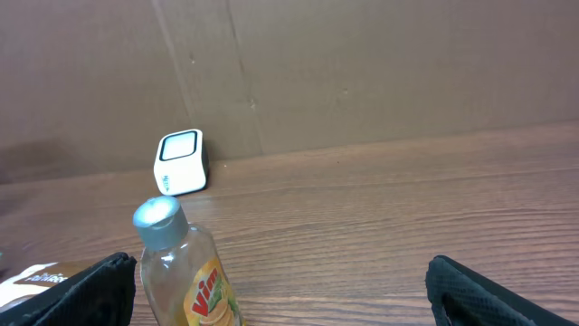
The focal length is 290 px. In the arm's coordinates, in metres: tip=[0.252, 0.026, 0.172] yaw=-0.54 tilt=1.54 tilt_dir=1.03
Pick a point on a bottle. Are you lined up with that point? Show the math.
Bottle: at (185, 271)
Spot straight below the gripper: below the picture
Offset right in the picture ≈ -0.082 m
Offset up in the picture ≈ 0.075 m
Picture right, in the arm's axes = (cos(yaw), sin(yaw)) = (cos(-0.54), sin(-0.54)) = (0.858, -0.514)
Picture up, in the arm's axes = (-sin(yaw), cos(yaw)) = (0.514, 0.858)
Move = offset right * picture right + offset up * picture up = -0.082 * (0.858, -0.514) + 0.075 * (0.514, 0.858) = (-0.032, 0.106) m
New position = tip + move = (0.252, 0.026) + (-0.032, 0.106) = (0.220, 0.132) m
Length of the move = sqrt((-0.032)^2 + 0.106^2) = 0.111 m
Lined up (within 0.02 m)? 0.111 >= 0.02, so no
